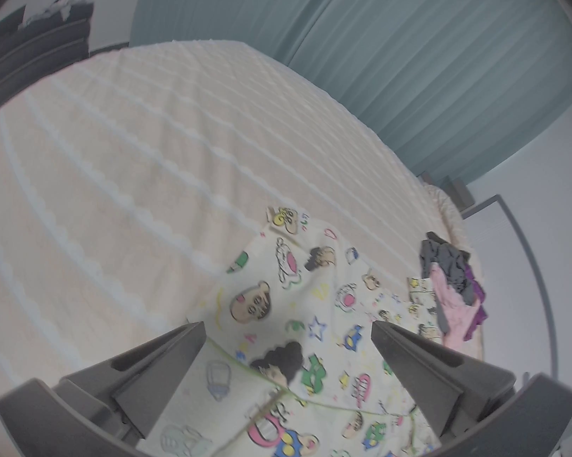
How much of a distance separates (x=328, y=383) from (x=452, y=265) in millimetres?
567

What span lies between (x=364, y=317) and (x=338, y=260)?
10.1cm

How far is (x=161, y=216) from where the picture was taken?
0.18m

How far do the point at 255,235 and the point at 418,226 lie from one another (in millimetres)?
644

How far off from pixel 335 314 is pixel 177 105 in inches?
17.32

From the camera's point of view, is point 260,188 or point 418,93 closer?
point 260,188

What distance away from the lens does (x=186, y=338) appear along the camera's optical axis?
2.80 inches

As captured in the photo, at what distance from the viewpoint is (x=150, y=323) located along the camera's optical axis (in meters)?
0.13

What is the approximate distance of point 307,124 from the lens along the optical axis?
48.7cm

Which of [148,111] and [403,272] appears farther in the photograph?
[403,272]

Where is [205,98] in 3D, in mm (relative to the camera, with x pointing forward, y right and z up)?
(323, -171, 280)

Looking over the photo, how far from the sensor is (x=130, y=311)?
0.408ft

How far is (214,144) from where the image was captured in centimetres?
27.0

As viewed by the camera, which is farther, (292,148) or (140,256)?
(292,148)

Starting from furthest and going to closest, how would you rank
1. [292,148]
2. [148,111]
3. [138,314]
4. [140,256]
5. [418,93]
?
[418,93], [292,148], [148,111], [140,256], [138,314]

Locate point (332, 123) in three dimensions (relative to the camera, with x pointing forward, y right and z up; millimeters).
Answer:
(609, 171, 386)

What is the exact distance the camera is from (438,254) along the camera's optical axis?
481 mm

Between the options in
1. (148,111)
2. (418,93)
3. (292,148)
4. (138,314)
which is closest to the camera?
(138,314)

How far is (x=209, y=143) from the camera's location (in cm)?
26.6

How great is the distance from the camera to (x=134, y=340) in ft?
0.38

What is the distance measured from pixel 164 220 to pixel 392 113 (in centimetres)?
146.8

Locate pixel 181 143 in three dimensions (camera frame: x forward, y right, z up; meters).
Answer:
(0.238, -0.156, 0.128)

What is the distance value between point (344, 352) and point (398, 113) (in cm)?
145.7
